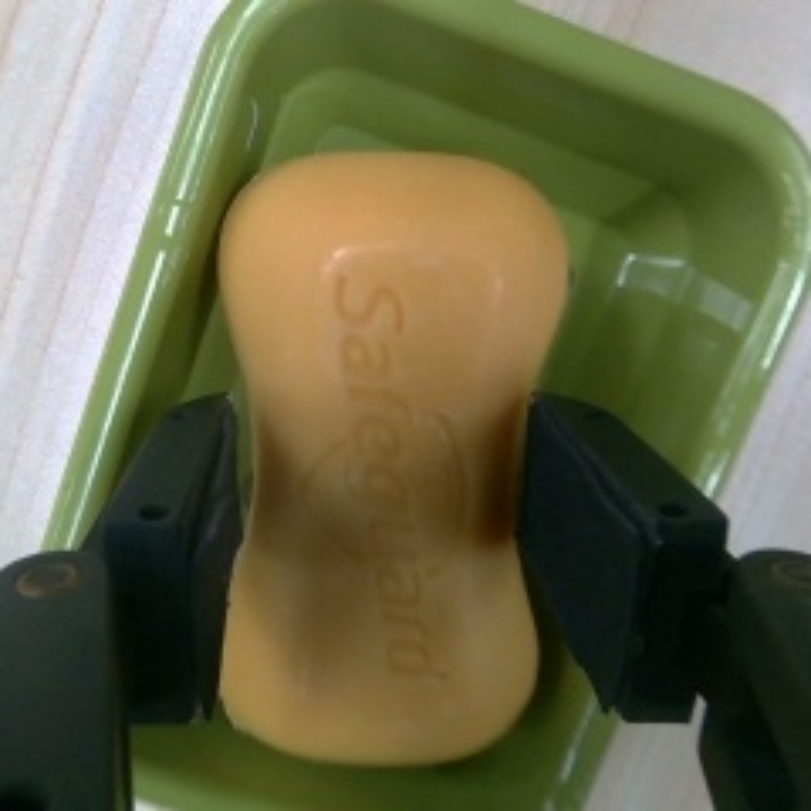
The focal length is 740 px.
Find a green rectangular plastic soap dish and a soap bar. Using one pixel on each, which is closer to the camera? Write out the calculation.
Green rectangular plastic soap dish: at (670, 167), depth ≈ 11.4 cm
Soap bar: at (393, 268), depth ≈ 7.8 cm
Comparison: 7.8 < 11.4
Closer to the camera: soap bar
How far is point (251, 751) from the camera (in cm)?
11.0
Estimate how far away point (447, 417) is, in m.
0.081
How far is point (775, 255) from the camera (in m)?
0.103
